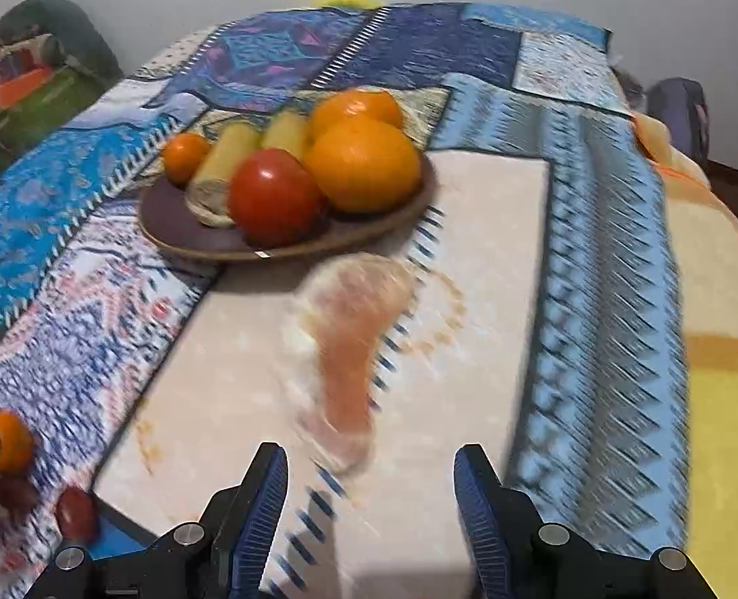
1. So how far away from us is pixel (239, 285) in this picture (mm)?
Seen from the camera, pixel (239, 285) lies at a depth of 216 mm.
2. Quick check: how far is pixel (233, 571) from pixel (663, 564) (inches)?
The distance separating pixel (233, 571) and pixel (663, 564) is roughly 3.2 in.
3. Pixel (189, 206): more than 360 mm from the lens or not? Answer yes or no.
no
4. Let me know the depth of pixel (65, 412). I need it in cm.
From the viewpoint of this photo, pixel (65, 412) is 17.4 cm away.
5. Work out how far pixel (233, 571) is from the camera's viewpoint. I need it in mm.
Relative to the camera, pixel (233, 571) sits at a depth of 59 mm.
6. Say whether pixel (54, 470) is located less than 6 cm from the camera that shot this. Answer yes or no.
no
